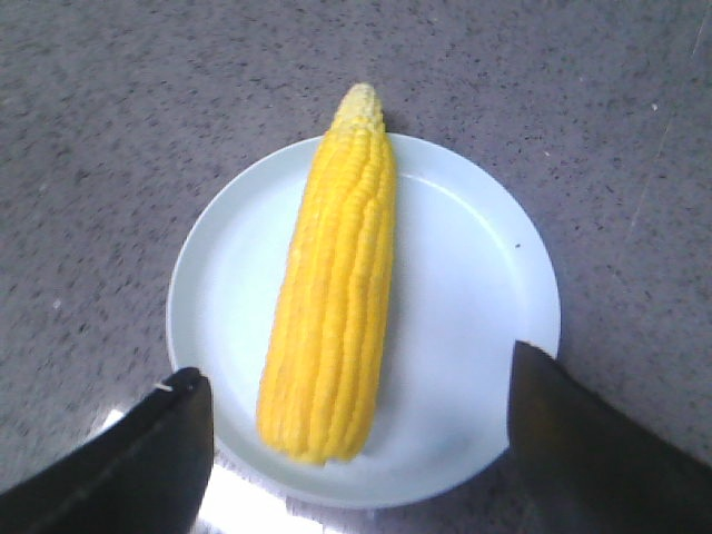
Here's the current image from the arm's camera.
Is the corn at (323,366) located at the right of the gripper, in this picture? -> Nope.
Still short of the corn after the jaws advance 200 mm straight ahead? -> Nope.
Is the arm lined up on the plate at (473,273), give or take 30 mm? -> Nope.
how far forward must the claw go to be level with the plate
Give it in mm. Number only. -> 153
